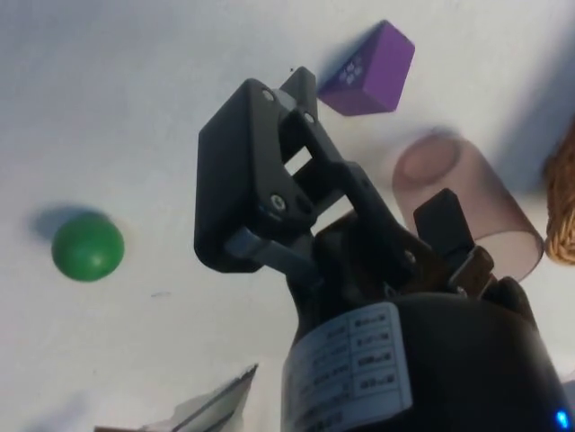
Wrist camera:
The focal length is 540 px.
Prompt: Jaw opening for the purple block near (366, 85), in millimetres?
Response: Approximately 37 mm.

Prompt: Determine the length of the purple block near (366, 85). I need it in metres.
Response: 0.058 m end to end.

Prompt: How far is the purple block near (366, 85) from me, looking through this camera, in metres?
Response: Depth: 0.302 m.

